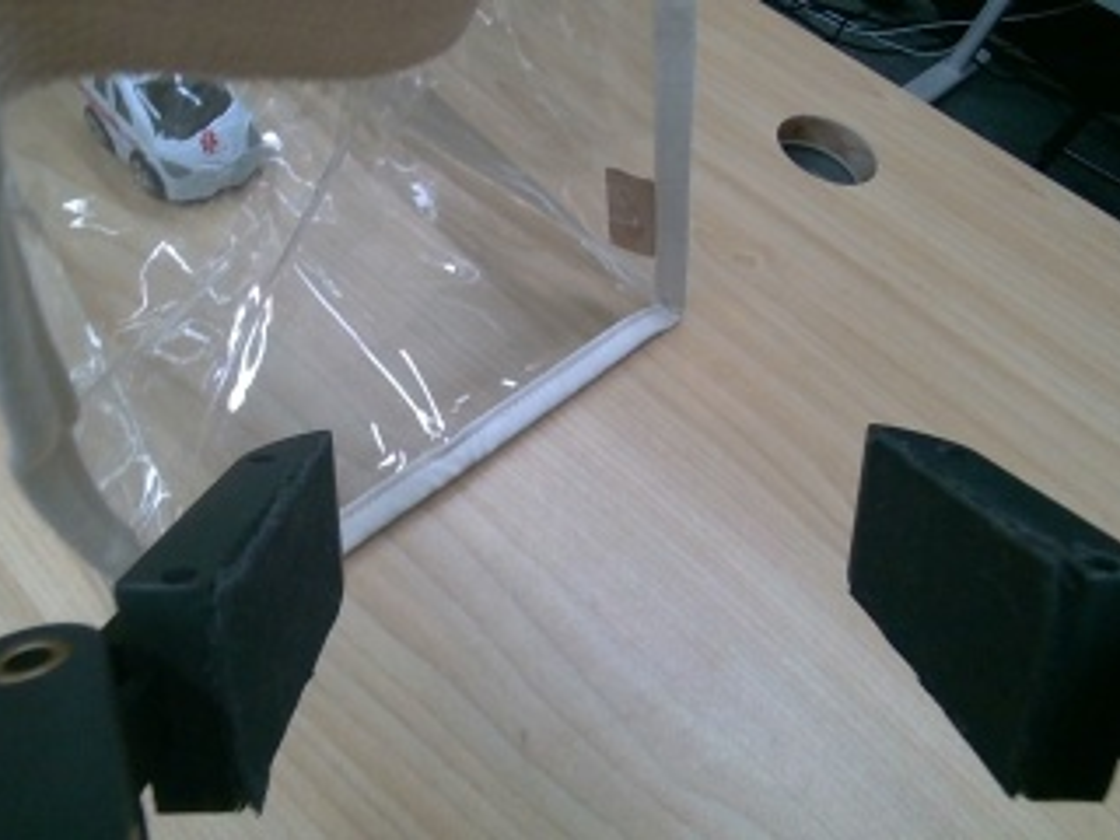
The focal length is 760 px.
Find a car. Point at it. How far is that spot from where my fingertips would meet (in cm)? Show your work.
Where the fingertips would meet: at (593, 478), depth ≈ 11.2 cm
Car: at (173, 124), depth ≈ 25.0 cm
Forward = object depth − fingertip depth = 25.0 − 11.2 = 13.8 cm
Right of the fingertips ≈ -12.8 cm
Down from the fingertips ≈ -10.7 cm
Total distance = √(forward² + right² + down²) = √(13.8² + (-12.8)² + (-10.7)²) = 21.7 cm
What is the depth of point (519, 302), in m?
0.269
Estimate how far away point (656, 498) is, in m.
0.238
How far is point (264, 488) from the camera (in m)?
0.083
